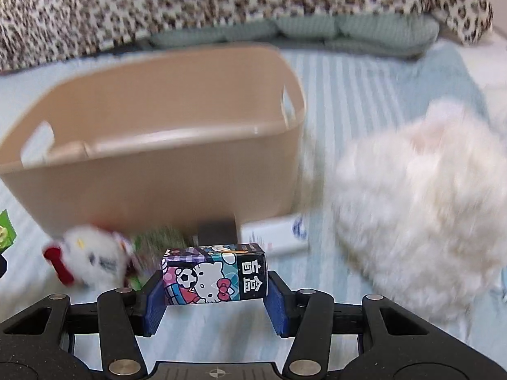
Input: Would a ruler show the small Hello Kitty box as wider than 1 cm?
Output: yes
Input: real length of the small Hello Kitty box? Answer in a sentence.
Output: The real-world length of the small Hello Kitty box comes to approximately 4.2 cm.
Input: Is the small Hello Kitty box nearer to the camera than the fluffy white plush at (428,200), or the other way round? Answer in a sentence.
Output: Checking the fluffy white plush at (428,200) against the small Hello Kitty box, the one with less depth is the small Hello Kitty box.
